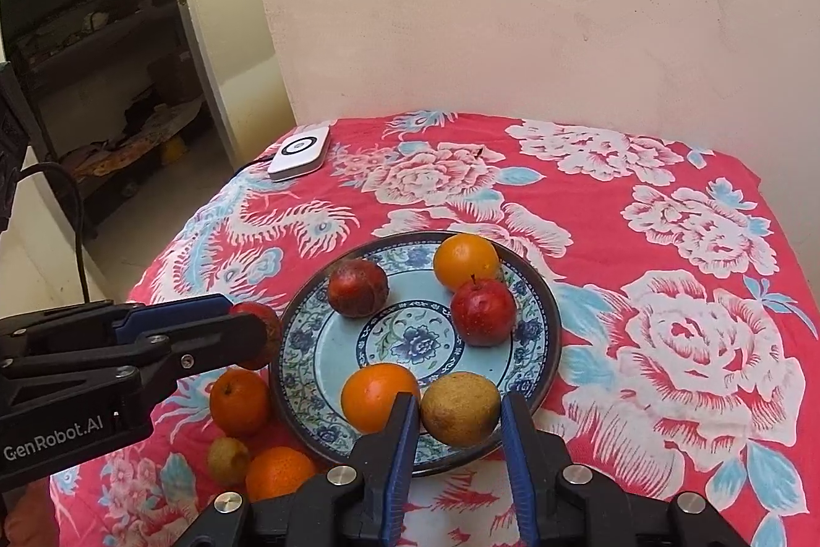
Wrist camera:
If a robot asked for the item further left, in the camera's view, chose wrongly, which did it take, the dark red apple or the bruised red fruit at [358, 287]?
the dark red apple
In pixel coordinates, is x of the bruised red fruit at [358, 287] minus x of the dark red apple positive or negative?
negative
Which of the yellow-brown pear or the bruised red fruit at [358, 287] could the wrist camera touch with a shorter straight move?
the yellow-brown pear
